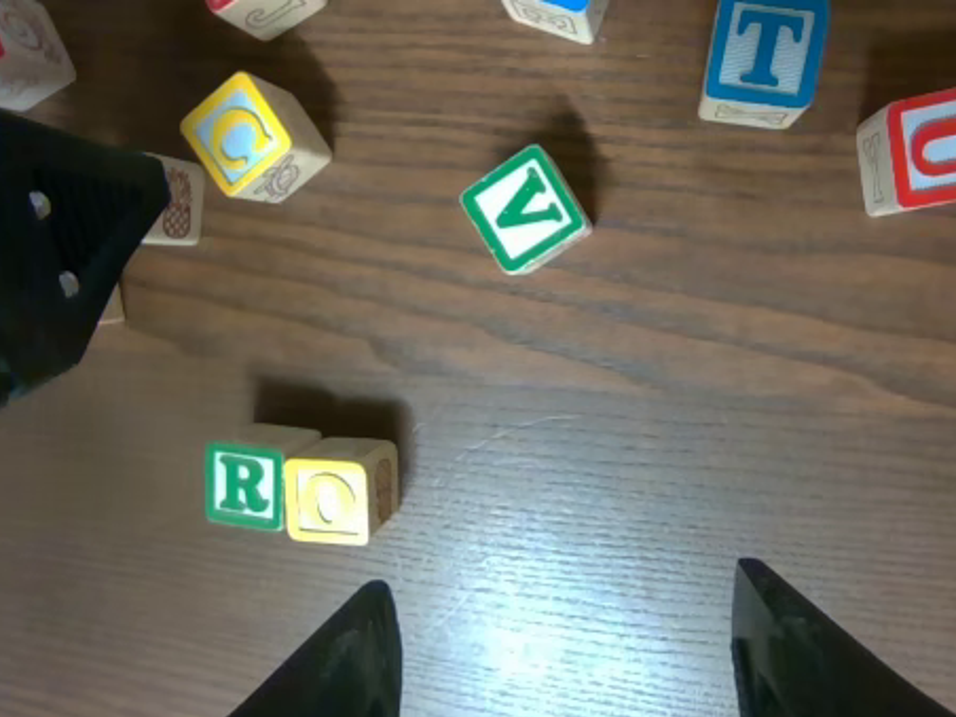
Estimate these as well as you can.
Does a push to the left in the image carry the yellow-faced cube at [252, 136] away from or toward the green block at [521, 208]?
away from
Suppose the green block at [521, 208] leans over sideways onto the yellow-faced cube at [252, 136]. Which side of the green block at [521, 208] should be propped, right or left, camera's view?
left
